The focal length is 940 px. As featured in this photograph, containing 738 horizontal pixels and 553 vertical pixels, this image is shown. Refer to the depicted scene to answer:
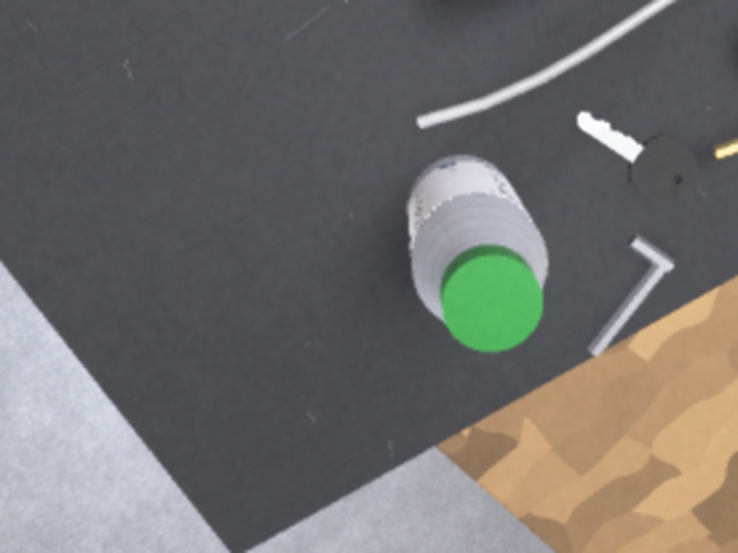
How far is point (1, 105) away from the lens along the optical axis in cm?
39.3

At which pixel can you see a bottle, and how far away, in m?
(477,252), 0.275 m

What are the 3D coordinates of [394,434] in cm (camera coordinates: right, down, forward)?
(1.2, 7.3, 43.1)

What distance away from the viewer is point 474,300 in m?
0.274

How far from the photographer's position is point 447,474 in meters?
1.448

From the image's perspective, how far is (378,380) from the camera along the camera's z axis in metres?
0.423

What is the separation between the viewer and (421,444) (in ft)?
1.418

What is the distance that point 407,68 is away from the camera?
0.384 meters

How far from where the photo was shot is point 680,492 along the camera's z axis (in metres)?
0.437

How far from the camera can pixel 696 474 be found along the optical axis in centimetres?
43.4

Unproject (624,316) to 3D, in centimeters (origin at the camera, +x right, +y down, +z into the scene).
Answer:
(11.3, 1.8, 40.6)

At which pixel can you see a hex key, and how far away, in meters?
(637,292), 0.403 meters
